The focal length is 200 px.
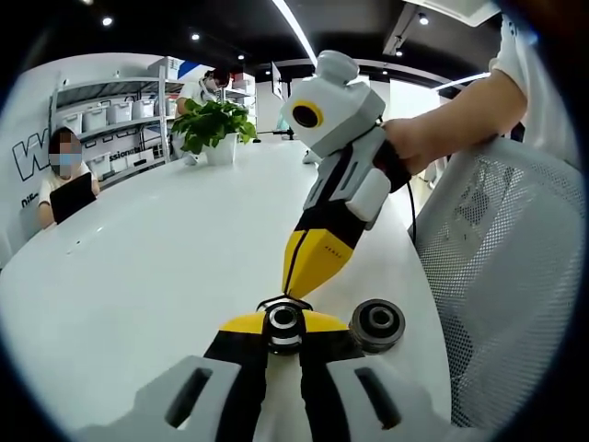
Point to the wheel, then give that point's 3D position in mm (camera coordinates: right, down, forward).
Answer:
(283, 322), at (-5, 71, 126)

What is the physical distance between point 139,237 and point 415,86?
6.717 metres

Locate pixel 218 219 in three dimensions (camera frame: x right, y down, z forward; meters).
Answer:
(-0.116, -0.006, 0.300)

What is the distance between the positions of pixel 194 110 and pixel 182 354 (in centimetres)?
84.8

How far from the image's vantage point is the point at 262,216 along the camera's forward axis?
305mm

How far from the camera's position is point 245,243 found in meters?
0.238

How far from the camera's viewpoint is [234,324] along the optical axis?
8.7 cm

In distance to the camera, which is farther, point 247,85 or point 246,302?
point 247,85

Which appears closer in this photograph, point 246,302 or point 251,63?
point 246,302

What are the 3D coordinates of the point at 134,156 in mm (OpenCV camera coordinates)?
(-1943, -842, 1733)

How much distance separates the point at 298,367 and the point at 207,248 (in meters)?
0.179

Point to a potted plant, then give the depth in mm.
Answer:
(213, 125), 645 mm

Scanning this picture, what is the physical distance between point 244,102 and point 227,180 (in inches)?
184.25

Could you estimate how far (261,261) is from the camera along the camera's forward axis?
0.676ft

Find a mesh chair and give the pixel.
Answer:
(515,277)

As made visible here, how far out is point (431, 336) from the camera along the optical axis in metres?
0.107

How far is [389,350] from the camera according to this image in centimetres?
10.7

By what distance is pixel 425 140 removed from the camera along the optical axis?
0.473ft

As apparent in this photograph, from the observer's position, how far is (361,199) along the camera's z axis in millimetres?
109

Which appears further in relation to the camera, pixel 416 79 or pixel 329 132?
pixel 416 79

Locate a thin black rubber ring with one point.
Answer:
(273, 300)
